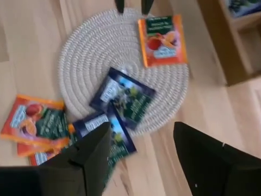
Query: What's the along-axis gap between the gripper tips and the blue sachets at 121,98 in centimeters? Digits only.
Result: 14.0
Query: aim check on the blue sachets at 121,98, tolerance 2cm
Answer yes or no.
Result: No.
